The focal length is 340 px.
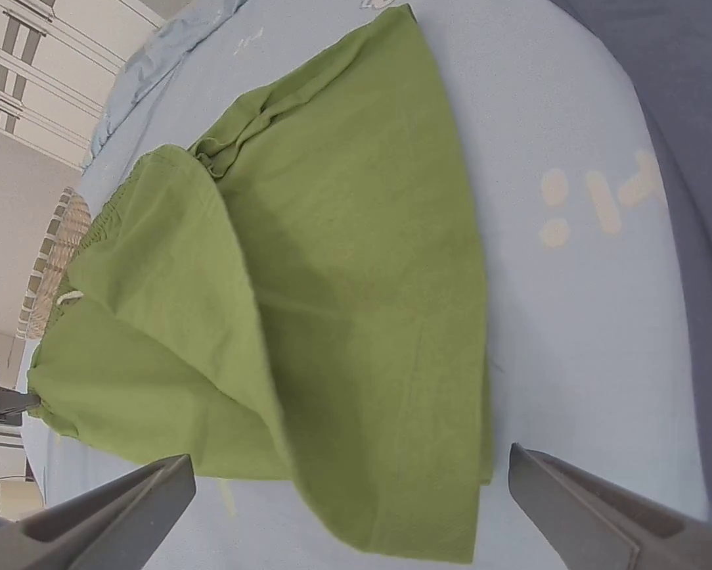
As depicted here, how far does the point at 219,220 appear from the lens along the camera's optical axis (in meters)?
0.189

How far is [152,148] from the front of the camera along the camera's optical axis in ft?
1.464

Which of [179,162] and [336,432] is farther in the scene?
[179,162]

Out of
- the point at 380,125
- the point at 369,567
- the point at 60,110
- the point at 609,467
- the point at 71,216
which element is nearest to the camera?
the point at 609,467

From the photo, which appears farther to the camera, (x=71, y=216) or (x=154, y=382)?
(x=71, y=216)

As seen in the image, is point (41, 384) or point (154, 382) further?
point (41, 384)

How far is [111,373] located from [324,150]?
0.719 ft

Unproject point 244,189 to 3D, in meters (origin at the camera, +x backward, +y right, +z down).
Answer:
(-0.219, -0.075, -0.065)

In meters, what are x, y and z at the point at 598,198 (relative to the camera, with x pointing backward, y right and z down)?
(-0.103, 0.085, -0.031)

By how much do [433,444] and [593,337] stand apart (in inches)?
2.35

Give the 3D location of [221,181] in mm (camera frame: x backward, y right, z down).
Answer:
(-239, -101, -78)

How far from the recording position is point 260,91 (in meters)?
0.234

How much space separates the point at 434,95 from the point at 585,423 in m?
0.152

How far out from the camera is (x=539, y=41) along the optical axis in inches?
5.34

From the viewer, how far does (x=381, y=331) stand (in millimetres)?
127

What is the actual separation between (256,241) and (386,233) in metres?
0.083

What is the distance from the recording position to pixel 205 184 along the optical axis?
0.715 ft

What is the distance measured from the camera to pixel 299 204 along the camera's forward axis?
180 millimetres

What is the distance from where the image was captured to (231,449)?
0.478 feet

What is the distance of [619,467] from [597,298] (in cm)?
5.1

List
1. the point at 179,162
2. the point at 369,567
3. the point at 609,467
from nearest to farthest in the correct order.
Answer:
the point at 609,467, the point at 369,567, the point at 179,162

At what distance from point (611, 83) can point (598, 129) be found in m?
0.027

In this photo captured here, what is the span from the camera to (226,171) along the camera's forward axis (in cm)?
24.2
